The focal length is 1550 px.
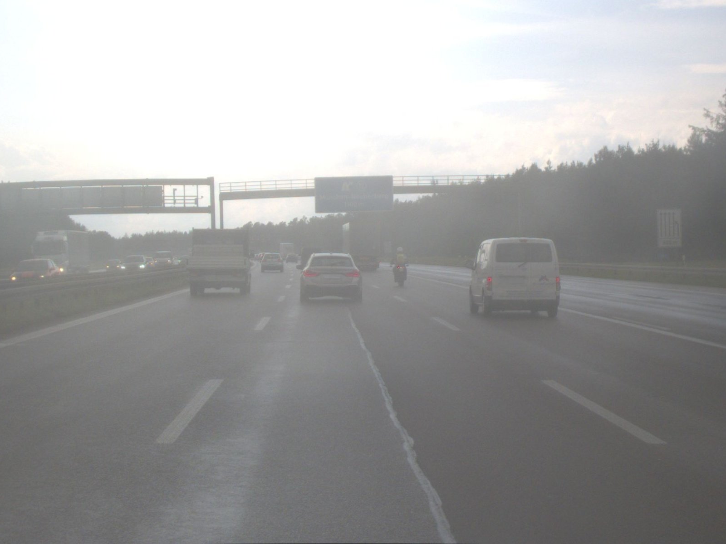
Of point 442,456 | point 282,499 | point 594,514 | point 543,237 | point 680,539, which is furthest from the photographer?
point 543,237

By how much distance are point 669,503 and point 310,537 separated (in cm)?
254

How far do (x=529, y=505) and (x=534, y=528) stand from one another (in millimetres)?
831

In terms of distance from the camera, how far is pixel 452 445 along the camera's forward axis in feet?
40.6

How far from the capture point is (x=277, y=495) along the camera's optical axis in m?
9.77

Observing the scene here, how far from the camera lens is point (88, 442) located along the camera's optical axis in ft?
40.7

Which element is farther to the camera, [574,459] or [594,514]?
[574,459]

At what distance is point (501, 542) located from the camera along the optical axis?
325 inches

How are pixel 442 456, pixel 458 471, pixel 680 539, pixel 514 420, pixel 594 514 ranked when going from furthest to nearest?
pixel 514 420
pixel 442 456
pixel 458 471
pixel 594 514
pixel 680 539

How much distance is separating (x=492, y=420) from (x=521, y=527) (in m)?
5.52

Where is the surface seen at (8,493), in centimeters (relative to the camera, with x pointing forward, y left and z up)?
(967, 221, -137)

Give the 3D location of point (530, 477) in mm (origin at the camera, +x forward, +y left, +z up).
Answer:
(10974, -1175, -1436)

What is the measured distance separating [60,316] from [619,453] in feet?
79.7

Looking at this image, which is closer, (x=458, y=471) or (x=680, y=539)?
(x=680, y=539)

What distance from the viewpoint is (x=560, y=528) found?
339 inches

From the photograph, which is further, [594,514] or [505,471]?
[505,471]

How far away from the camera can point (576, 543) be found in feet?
27.2

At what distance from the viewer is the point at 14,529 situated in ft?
28.0

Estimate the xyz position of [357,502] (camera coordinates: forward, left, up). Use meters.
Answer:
(9.47, 0.03, -1.40)

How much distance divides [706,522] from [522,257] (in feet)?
82.6

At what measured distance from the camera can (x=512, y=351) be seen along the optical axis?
34.0 meters

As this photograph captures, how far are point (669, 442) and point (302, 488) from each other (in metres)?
3.99

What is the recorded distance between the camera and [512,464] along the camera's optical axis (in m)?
11.2
